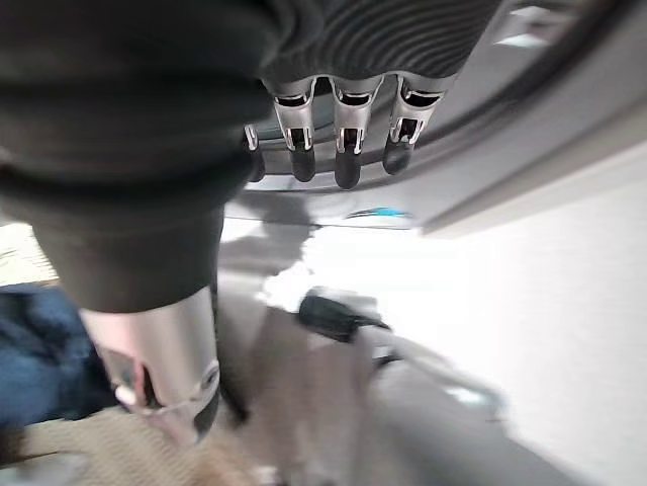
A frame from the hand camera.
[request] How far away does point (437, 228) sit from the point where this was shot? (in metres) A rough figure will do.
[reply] The camera is 0.55 metres from point (437, 228).
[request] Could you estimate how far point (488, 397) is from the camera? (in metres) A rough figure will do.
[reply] Its depth is about 0.24 metres.
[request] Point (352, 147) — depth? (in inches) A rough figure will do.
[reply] Depth: 6 inches.
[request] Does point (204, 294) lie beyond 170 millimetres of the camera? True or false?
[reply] False
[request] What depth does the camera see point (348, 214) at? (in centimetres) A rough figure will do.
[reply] Estimated at 55 centimetres.
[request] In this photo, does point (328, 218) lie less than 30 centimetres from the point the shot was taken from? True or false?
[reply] False
